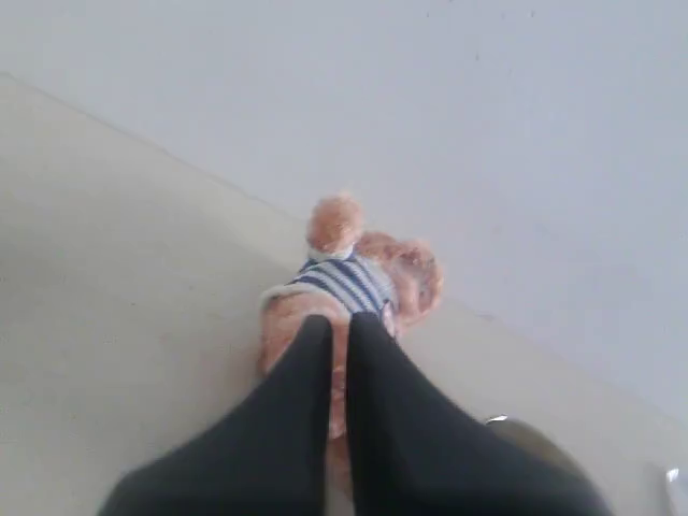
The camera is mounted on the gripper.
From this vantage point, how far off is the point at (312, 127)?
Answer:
65.9 centimetres
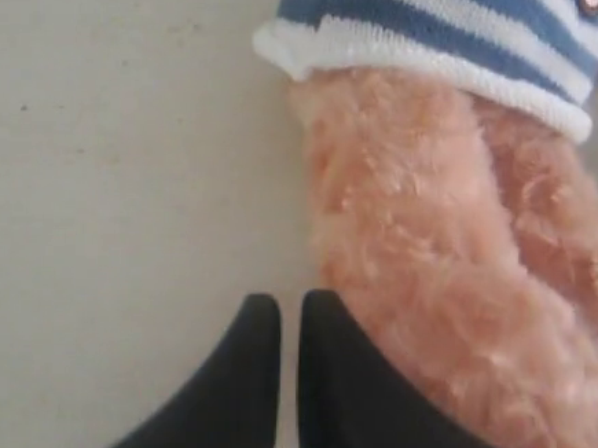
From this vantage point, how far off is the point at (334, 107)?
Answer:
18.8 centimetres
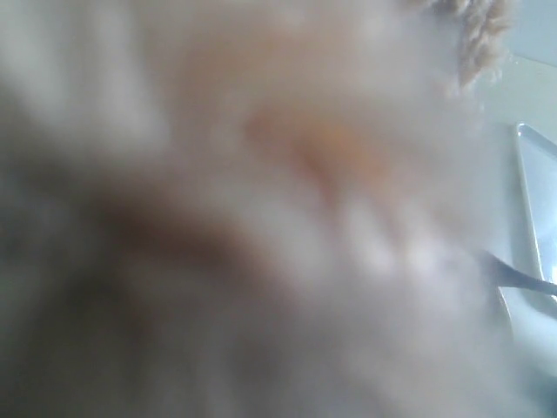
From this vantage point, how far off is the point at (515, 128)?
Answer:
59.0 centimetres
